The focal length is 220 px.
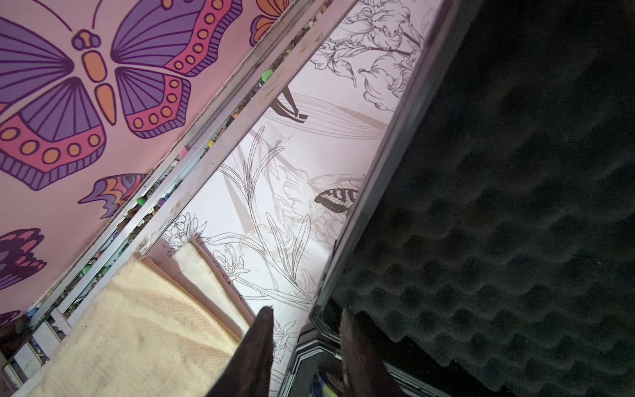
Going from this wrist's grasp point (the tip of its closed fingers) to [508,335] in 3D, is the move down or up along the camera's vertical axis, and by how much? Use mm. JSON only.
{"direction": "down", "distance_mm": 29}

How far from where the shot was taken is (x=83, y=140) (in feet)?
0.691

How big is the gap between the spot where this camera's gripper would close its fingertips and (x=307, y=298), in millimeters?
130

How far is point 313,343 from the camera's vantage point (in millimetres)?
161

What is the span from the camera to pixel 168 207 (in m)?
0.250

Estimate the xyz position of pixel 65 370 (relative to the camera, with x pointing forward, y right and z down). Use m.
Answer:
(0.205, -0.223, 0.153)

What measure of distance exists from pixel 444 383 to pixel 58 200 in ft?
1.214

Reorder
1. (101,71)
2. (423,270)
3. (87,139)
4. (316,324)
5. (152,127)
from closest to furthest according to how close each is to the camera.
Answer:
(423,270) < (316,324) < (101,71) < (87,139) < (152,127)

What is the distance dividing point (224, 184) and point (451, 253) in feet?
0.685

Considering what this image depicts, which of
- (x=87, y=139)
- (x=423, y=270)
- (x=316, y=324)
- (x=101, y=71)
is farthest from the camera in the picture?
(x=87, y=139)

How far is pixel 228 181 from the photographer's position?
240 millimetres

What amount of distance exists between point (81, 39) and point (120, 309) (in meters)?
0.215

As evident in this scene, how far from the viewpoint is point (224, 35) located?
0.258 meters

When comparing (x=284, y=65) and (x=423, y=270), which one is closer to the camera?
(x=423, y=270)

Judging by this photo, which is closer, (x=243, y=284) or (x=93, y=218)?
(x=243, y=284)

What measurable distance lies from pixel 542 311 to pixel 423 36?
25.1 cm

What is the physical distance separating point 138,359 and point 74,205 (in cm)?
16.7

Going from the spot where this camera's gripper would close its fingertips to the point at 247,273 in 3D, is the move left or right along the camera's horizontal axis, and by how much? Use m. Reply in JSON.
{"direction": "left", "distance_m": 0.060}

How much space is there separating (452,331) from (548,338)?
4.9 cm

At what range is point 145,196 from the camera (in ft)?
0.891

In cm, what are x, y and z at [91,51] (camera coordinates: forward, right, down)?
(17.6, -17.1, -10.6)

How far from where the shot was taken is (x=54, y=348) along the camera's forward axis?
0.233m

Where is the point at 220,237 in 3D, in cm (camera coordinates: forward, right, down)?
(23.2, -9.0, 4.2)

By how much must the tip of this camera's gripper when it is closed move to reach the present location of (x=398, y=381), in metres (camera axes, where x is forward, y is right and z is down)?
(0.052, 0.060, 0.066)

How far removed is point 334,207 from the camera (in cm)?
22.6

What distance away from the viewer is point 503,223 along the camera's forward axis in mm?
108

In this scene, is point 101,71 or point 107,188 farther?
point 107,188
